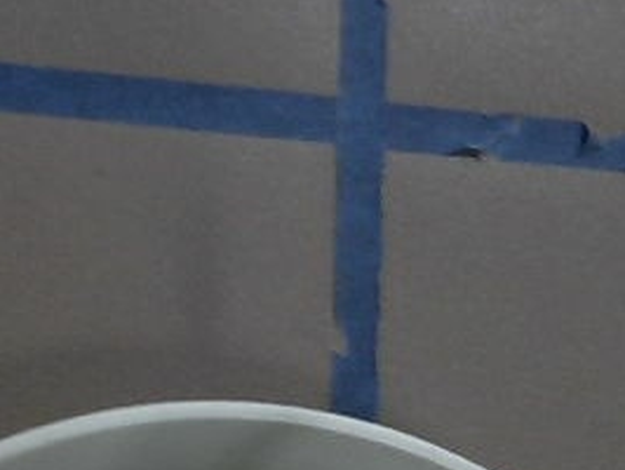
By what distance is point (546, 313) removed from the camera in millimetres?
227

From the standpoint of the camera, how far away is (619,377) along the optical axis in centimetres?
22.7

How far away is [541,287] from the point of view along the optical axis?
0.747 ft

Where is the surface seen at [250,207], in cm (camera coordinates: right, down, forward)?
(-1.2, -0.5, 21.8)

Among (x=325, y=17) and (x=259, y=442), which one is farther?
(x=325, y=17)

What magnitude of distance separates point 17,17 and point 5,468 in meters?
0.09

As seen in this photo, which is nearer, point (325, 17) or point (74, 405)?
point (74, 405)

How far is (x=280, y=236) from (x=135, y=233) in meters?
0.03

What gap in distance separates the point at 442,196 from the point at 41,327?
3.35 inches

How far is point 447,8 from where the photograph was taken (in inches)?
9.37

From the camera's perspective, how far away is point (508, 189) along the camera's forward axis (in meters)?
0.23

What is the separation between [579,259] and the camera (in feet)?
0.76

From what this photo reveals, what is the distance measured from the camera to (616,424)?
0.22 meters

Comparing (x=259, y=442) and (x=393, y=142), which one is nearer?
(x=259, y=442)

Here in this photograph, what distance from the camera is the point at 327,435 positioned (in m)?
0.19

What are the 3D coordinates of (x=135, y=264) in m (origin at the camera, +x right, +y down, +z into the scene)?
(-0.034, 0.006, 0.211)

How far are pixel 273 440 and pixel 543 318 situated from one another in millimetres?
68

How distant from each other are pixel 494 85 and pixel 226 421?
0.10 meters

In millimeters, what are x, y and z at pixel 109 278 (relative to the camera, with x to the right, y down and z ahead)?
(-39, 8, 209)

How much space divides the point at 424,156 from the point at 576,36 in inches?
1.71

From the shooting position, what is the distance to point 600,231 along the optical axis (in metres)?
0.23
